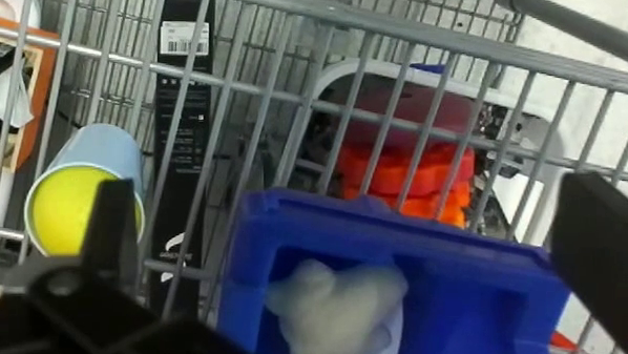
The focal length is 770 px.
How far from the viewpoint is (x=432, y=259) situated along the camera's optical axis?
33.4 cm

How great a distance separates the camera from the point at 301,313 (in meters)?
0.381

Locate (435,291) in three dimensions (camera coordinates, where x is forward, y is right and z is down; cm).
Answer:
(38.1, 5.6, 5.4)

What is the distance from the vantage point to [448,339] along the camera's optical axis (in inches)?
15.12

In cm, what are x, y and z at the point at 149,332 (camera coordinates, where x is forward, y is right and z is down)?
(9.6, -2.1, 1.9)

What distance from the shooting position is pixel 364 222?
336mm

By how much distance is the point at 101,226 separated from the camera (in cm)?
13.1

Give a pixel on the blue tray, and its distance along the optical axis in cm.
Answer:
(462,262), 33.6 cm

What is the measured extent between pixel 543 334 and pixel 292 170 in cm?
56.8

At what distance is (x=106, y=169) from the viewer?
30.5cm

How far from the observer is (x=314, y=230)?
32.0cm

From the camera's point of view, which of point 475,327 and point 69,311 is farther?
point 475,327

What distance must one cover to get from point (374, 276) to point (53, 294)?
27.9 cm

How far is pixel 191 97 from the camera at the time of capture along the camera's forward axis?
83.8cm

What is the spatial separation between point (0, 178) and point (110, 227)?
2.194 feet

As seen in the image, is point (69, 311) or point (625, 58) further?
point (625, 58)

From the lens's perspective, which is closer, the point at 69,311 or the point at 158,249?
the point at 69,311

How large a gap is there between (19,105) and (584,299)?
0.638 m
